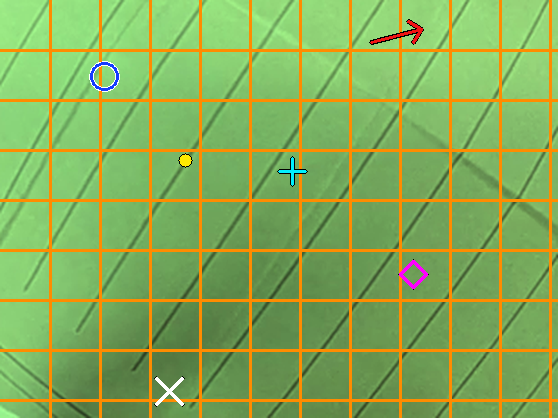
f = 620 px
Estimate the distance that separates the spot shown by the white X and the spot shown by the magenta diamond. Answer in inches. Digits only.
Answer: 1.8
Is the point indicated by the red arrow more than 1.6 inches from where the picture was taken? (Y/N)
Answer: Y.
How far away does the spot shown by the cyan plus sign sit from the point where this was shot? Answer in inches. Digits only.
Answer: 4.1
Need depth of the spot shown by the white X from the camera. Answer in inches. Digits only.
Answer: 4.1
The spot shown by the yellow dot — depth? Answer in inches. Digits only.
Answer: 4.1
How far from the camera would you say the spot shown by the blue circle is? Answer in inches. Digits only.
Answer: 4.2
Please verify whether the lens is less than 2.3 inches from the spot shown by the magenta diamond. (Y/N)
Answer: N.
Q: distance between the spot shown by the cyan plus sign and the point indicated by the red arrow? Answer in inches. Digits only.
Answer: 1.3
